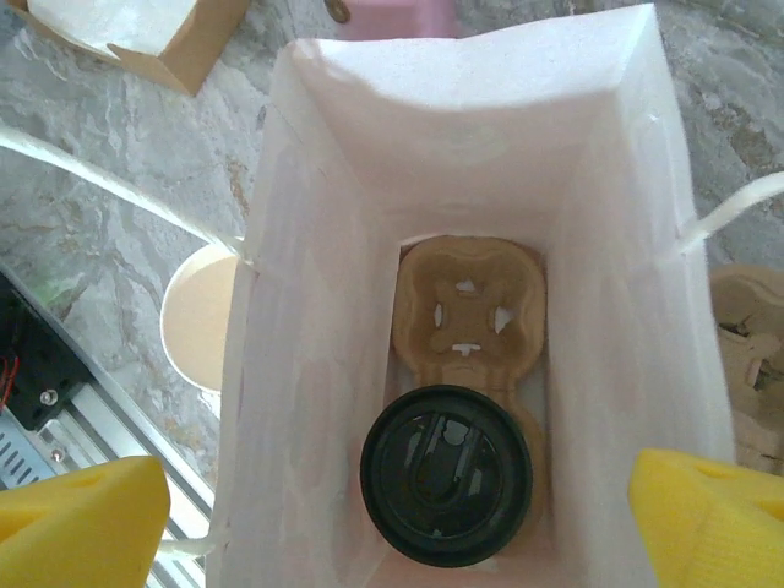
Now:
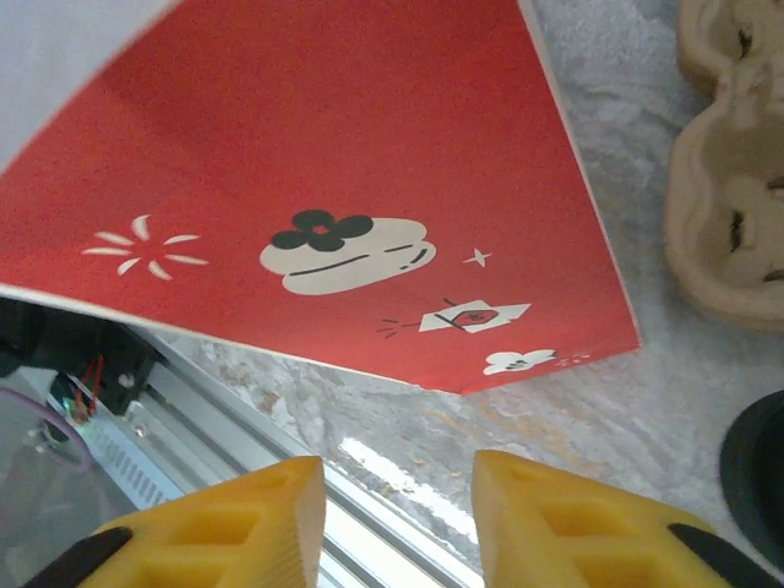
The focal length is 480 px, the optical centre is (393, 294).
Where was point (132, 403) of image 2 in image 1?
[50, 421]
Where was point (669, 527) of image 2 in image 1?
on the gripper
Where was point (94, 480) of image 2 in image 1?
out of view
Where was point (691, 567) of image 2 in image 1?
on the gripper
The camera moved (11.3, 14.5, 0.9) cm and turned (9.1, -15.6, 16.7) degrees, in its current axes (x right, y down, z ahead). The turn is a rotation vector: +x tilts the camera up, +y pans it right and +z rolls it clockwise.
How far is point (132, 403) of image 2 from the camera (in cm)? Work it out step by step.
Same point in image 1: (50, 421)
Lens distortion: small
Corrected for the turn = (50, 421) rotated by (-9.1, 15.6, -16.7) degrees = (258, 555)
Parallax in y = 555 - 403 = 152 px
Pixels from centre = 555 - 294 = 261 px
Depth = (focal length * move down - pixels from centre * move ahead) / parallax = (480 * 14.5 - 261 * 0.9) / 152 = (6960 - 234.9) / 152 = 6725.1 / 152 = 44.2 cm
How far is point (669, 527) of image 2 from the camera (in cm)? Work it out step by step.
Same point in image 1: it moves with the camera, so can't triangulate
Depth ≈ 6.2 cm
